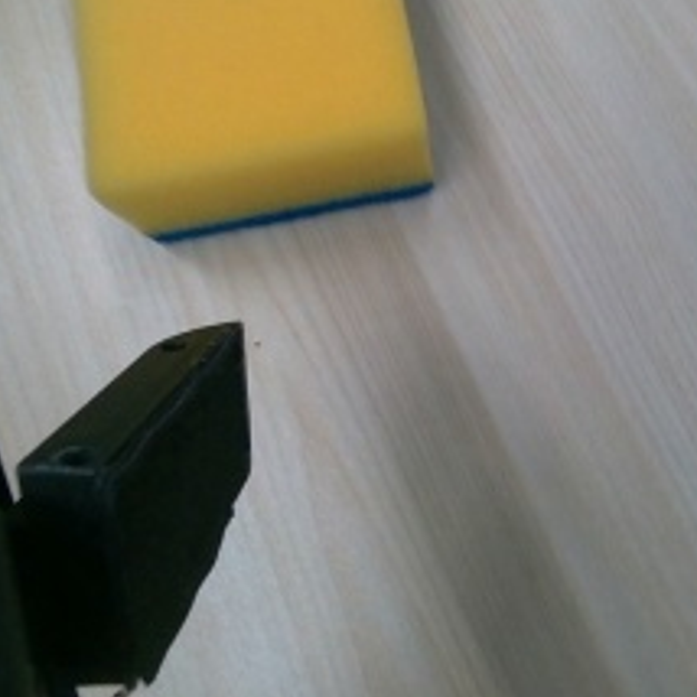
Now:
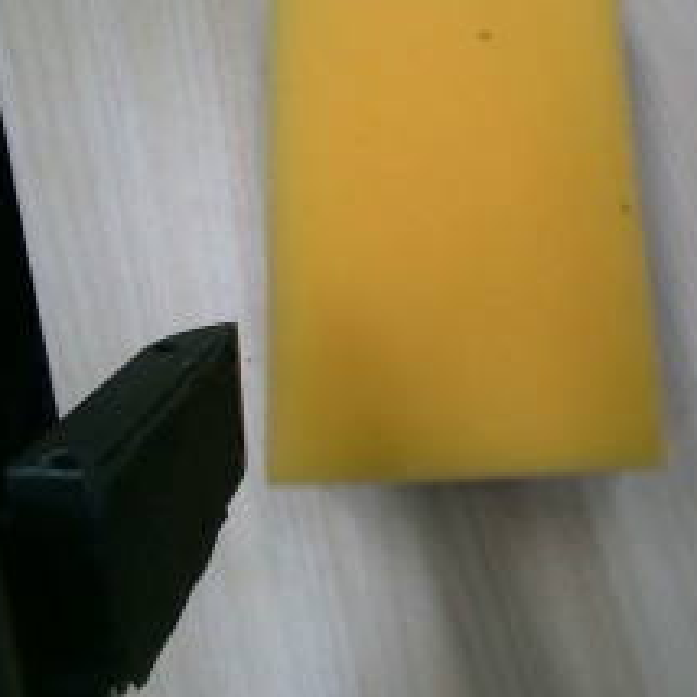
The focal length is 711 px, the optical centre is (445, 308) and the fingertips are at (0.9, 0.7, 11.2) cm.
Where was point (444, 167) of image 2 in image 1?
out of view
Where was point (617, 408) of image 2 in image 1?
[381, 81]
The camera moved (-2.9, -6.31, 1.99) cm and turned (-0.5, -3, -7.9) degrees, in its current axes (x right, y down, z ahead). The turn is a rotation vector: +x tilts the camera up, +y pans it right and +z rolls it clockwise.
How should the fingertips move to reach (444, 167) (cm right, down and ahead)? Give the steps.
Same point in image 1: out of view, so can't triangulate
Depth ≈ 13.2 cm
Right of the camera = (x − centre x) × depth / focal length = (444 − 445) × 13.2 / 711 = 0.0 cm
Down from the camera = (y − centre y) × depth / focal length = (167 − 308) × 13.2 / 711 = -2.6 cm
From the fingertips = (right, down, depth) − fingertips = (0.0, -2.6, 13.2) − (0.9, 0.7, 11.2) = (-0.9, -3.3, 2.0) cm
Between the fingers? no
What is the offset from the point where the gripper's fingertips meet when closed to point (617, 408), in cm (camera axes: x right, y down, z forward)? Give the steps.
Same point in image 1: (381, 81)
Lens distortion: small
Without the rotation = (381, 81) rotated by (0.5, 3, 7.9) degrees = (450, 71)
Shift in y = 71 − 408 = -337 px
Pixels from centre = 71 − 308 = -237 px
Depth = (focal length × move down − pixels from centre × move ahead) / shift = (711 × (-6.31) − (-237) × 1.99) / (-337) = (-4486.41 − (-471.63)) / (-337) = -4014.78 / (-337) = 11.9 cm
Right of the camera = (x − centre x) × depth / focal length = (617 − 445) × 11.9 / 711 = 2.9 cm
Down from the camera = (y − centre y) × depth / focal length = (408 − 308) × 11.9 / 711 = 1.7 cm
From the fingertips = (right, down, depth) − fingertips = (2.9, 1.7, 11.9) − (0.9, 0.7, 11.2) = (2.0, 1.0, 0.7) cm
Between the fingers? maybe
